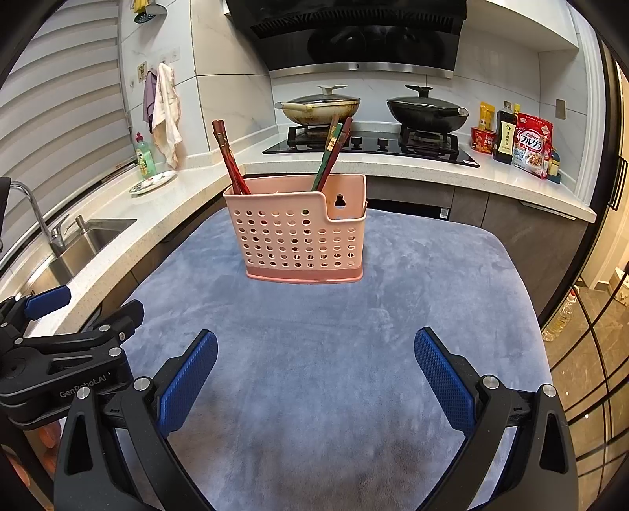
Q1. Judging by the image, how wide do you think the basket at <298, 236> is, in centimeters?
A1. Roughly 17.9 centimeters.

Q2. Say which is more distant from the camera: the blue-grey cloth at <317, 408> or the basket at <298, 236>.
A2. The basket.

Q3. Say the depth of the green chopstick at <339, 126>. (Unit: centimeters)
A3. Roughly 27.1 centimeters.

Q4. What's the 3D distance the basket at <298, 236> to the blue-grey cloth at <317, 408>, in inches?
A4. Roughly 8.4 inches.

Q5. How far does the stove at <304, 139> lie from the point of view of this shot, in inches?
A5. Roughly 34.8 inches.

